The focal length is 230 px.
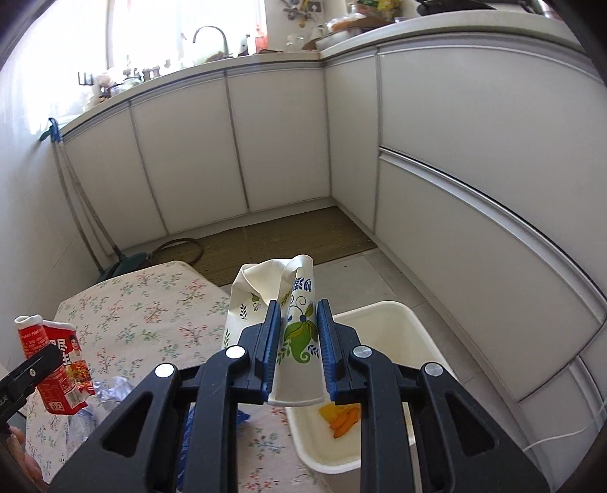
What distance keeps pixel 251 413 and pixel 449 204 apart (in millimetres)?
549

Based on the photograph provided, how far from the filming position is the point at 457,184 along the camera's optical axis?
15.82 inches

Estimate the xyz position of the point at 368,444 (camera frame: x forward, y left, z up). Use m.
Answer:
(0.041, -0.017, -0.048)

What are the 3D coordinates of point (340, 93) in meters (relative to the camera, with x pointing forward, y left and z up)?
(0.739, -0.160, 0.601)

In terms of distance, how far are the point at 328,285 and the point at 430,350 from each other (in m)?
0.51

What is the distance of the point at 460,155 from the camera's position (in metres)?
0.37

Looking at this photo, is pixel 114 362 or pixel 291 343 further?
pixel 114 362

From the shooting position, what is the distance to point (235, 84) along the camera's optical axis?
2.379ft

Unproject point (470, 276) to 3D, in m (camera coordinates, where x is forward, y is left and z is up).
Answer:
(0.426, -0.390, -0.059)

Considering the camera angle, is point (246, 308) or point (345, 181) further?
point (345, 181)

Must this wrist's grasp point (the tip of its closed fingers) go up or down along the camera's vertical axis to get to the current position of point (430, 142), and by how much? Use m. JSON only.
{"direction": "up", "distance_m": 0.290}

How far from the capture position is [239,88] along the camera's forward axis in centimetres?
74.0

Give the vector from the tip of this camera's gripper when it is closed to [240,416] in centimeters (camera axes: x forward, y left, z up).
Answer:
(9.1, 7.0, -16.1)

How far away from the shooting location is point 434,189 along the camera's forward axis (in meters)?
0.48

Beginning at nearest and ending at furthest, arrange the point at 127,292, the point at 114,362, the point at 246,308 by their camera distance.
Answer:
the point at 246,308 → the point at 114,362 → the point at 127,292

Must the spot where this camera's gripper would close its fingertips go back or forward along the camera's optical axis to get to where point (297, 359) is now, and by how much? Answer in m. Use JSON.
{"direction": "back", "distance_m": 0.031}

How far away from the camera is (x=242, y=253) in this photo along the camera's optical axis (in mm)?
963

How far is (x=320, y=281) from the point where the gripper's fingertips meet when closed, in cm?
68.3

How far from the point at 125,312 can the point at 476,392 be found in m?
0.86

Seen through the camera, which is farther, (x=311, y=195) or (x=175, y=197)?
(x=311, y=195)

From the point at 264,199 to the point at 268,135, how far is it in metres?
0.30

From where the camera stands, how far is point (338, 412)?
0.43m

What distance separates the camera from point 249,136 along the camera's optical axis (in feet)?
2.86

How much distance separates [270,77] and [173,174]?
569 millimetres

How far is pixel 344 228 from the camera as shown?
1050 mm

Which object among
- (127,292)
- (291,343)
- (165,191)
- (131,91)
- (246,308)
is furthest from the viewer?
(165,191)

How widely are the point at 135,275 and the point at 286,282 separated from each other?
520mm
